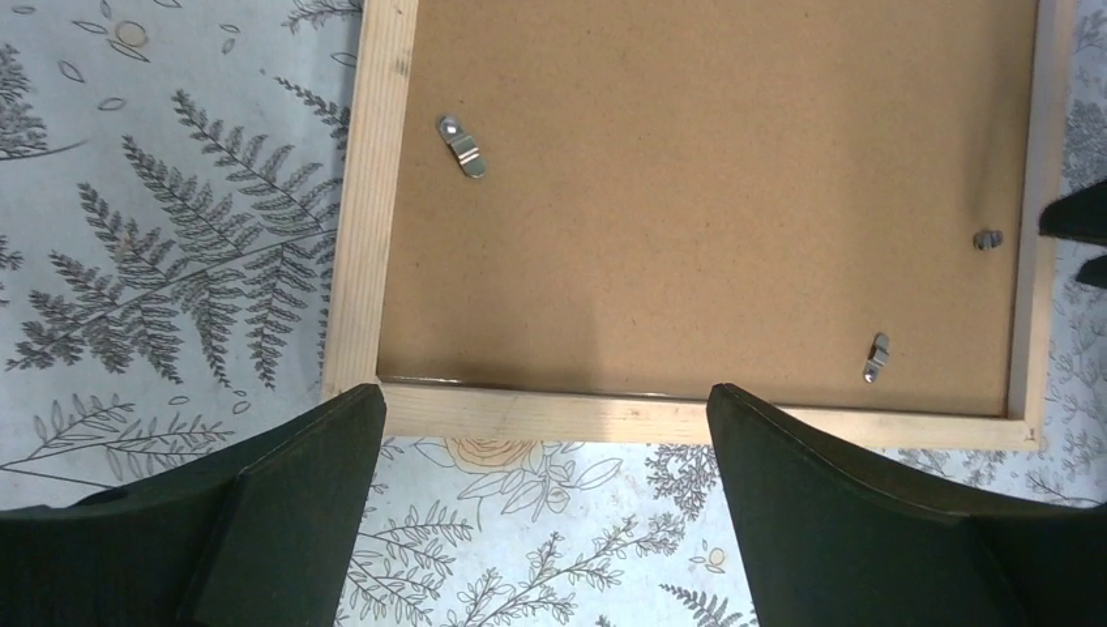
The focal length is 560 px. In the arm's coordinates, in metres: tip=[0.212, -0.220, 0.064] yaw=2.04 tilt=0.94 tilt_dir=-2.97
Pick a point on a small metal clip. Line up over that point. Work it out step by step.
Small metal clip: at (458, 140)
Going straight down, the gripper lands at: (501, 375)
Offset right in the image ≈ -0.014 m
Offset up in the image ≈ 0.078 m
Image right, in the arm's axes = (cos(yaw), sin(yaw)) = (cos(2.04), sin(2.04)) = (-0.452, 0.892)
Image up, in the arm's axes = (-sin(yaw), cos(yaw)) = (-0.892, -0.452)
Move = offset right · image right + offset up · image up = -0.014 · (-0.452, 0.892) + 0.078 · (-0.892, -0.452) = (-0.063, -0.048) m
Goal = tip + move = (0.212, -0.220) + (-0.063, -0.048) = (0.149, -0.268) m
Length of the move = √((-0.063)² + (-0.048)²) = 0.079 m
Lined up before moving (within 0.02 m)? 0.079 ≥ 0.02, so no
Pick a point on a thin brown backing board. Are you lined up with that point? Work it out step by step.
Thin brown backing board: at (755, 156)
Going straight down, the gripper lands at: (501, 375)
Offset right in the image ≈ 0.106 m
Offset up in the image ≈ 0.086 m
Image right, in the arm's axes = (cos(yaw), sin(yaw)) = (cos(2.04), sin(2.04)) = (-0.452, 0.892)
Image up, in the arm's axes = (-sin(yaw), cos(yaw)) = (-0.892, -0.452)
Move = offset right · image right + offset up · image up = 0.106 · (-0.452, 0.892) + 0.086 · (-0.892, -0.452) = (-0.125, 0.056) m
Goal = tip + move = (0.212, -0.220) + (-0.125, 0.056) = (0.087, -0.164) m
Length of the move = √((-0.125)² + 0.056²) = 0.137 m
Lined up (within 0.02 m)? 0.137 ≥ 0.02, so no
